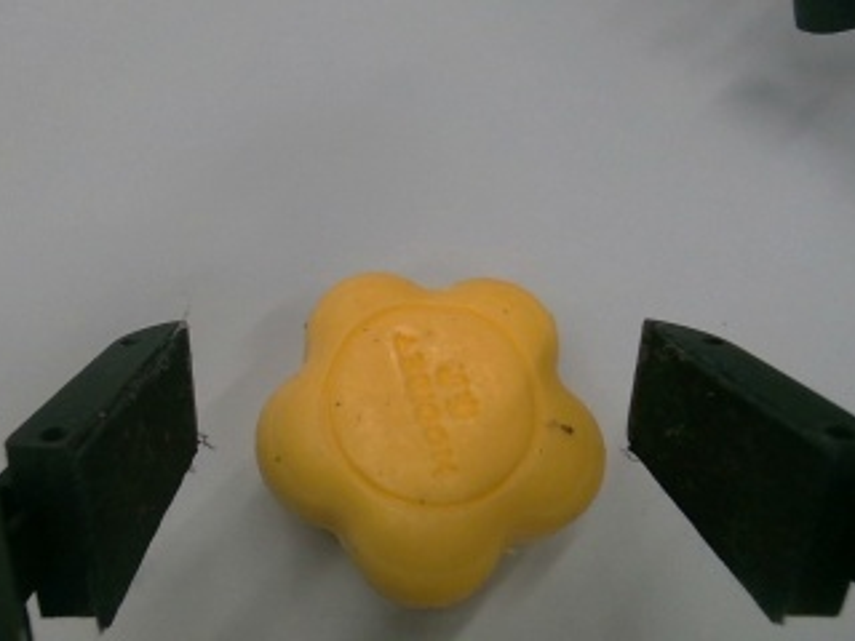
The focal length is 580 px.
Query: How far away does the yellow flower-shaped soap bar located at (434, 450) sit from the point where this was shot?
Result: ~101 millimeters
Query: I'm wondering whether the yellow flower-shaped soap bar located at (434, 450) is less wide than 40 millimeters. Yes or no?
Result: no
